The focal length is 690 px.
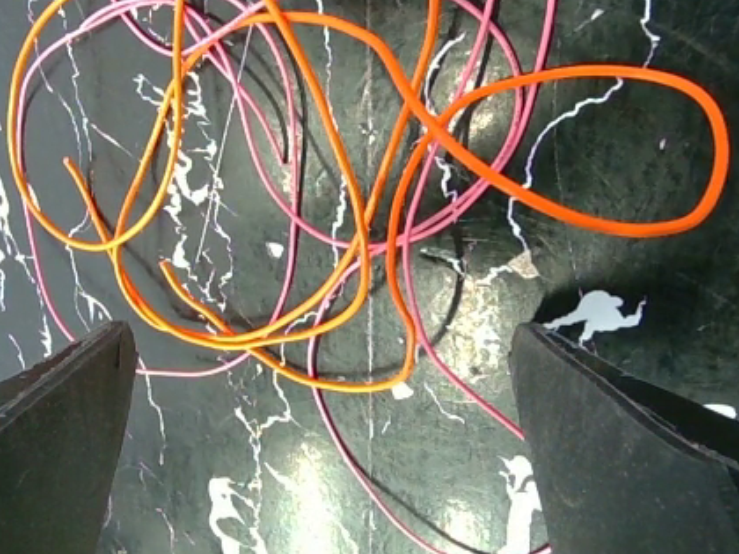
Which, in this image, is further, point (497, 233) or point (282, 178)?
point (282, 178)

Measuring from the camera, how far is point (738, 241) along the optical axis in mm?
129

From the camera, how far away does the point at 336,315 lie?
182 mm

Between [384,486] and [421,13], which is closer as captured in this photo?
[421,13]

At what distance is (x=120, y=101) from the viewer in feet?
0.632

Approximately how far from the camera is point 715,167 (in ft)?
0.380

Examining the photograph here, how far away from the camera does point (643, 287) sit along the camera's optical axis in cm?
14.1

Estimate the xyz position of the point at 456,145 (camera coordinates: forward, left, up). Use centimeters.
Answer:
(10.4, -1.3, 2.0)

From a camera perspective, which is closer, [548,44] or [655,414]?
[655,414]

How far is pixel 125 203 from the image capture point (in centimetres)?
20.1

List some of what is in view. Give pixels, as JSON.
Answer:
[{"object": "cables", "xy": [340, 153]}]

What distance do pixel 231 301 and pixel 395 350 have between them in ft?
0.174

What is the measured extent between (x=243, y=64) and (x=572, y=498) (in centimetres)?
12.1

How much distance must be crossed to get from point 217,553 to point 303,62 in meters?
0.184

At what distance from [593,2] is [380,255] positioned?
73 mm

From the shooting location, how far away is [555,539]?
12.7 centimetres

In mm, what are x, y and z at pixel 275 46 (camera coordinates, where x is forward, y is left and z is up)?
(159, 22, 54)

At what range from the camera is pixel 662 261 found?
0.137 metres
